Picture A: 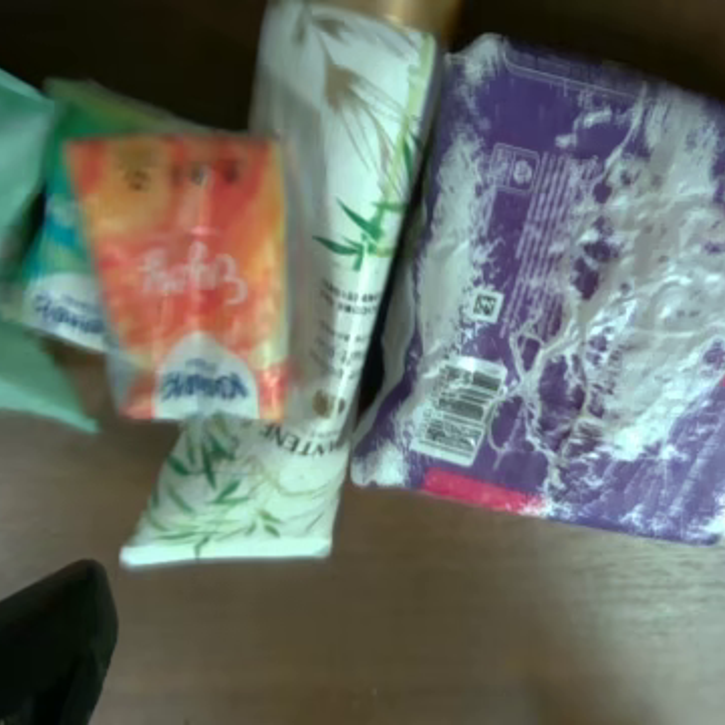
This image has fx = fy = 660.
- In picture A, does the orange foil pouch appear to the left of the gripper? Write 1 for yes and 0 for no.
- 1
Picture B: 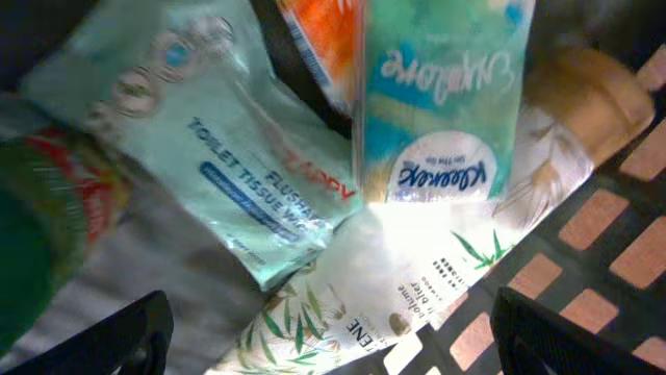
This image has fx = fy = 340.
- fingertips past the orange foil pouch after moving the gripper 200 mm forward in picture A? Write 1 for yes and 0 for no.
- 1
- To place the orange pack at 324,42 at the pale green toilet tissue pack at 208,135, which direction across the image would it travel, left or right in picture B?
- Left
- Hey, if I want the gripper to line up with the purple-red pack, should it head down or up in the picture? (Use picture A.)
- Up
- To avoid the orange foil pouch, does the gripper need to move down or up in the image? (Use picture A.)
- Down
